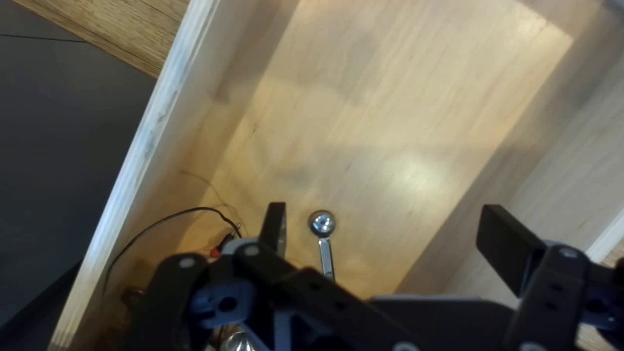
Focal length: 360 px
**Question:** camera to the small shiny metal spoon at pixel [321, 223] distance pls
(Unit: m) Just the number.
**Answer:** 0.30

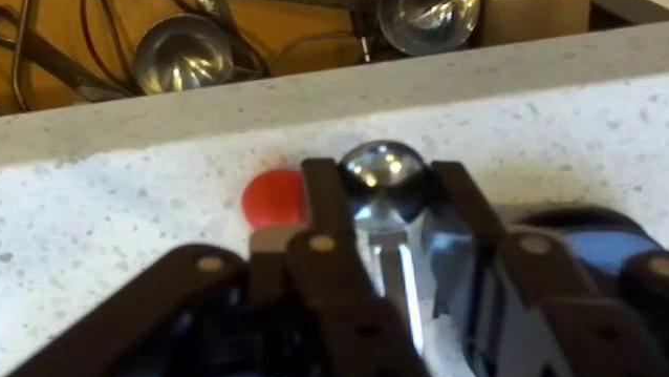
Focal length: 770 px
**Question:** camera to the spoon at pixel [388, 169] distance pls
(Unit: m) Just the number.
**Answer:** 0.18

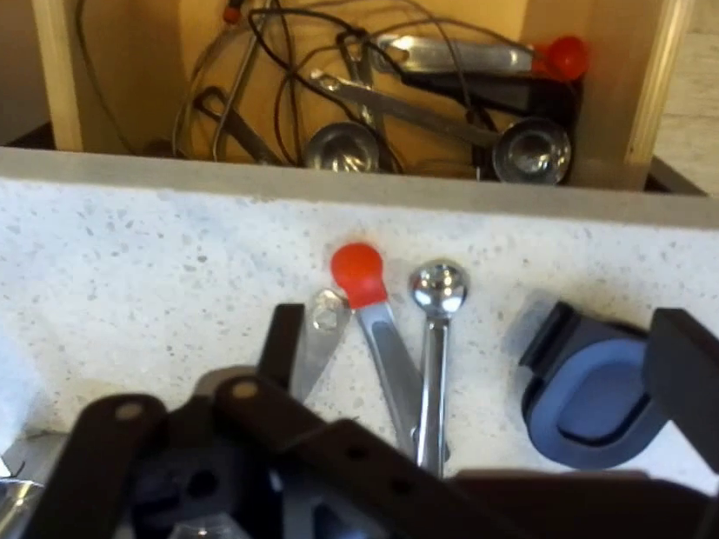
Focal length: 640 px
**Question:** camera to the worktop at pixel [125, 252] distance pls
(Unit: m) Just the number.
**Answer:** 0.24

